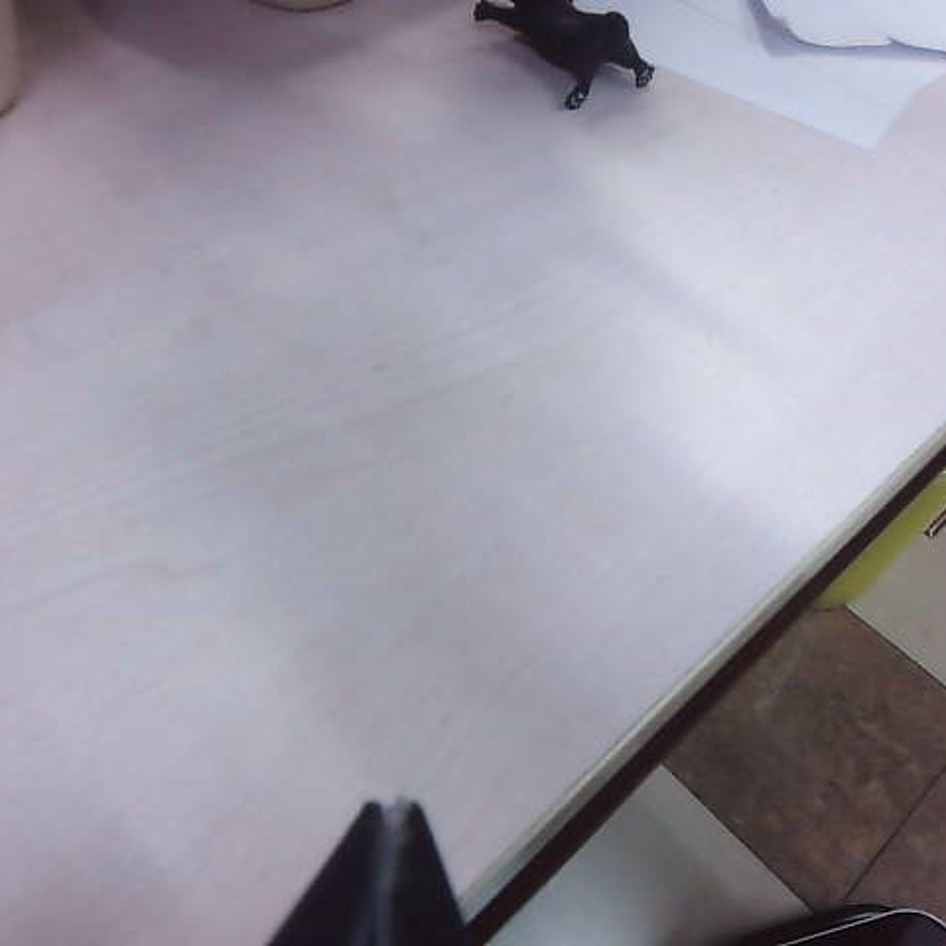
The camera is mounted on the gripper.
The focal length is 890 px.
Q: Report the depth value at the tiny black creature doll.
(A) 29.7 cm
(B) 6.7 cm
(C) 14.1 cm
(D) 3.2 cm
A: (A)
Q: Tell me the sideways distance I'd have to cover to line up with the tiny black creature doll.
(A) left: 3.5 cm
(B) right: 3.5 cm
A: (B)
